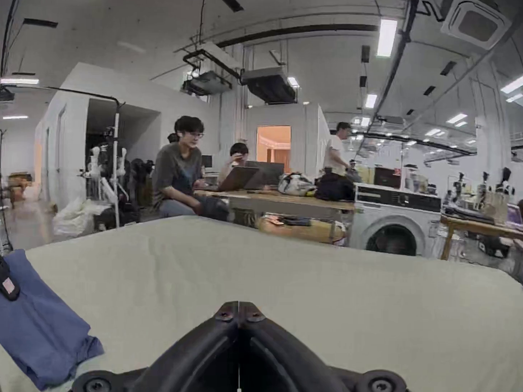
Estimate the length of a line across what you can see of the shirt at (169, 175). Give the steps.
True span ≈ 41.2 cm
Endpoints: (152, 175), (201, 175)
Span in the image = 201 - 152 = 49 px
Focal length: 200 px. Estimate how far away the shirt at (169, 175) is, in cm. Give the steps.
Distance from the camera = focal length × true span / span in the image = 200 × 41.2 / 49 = 168.2 cm
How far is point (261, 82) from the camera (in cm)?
451.7
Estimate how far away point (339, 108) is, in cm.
673.8
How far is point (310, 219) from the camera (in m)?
1.896
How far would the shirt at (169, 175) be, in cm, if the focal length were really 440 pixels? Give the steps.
Distance from the camera = focal length × true span / span in the image = 440 × 41.2 / 49 = 370.0 cm
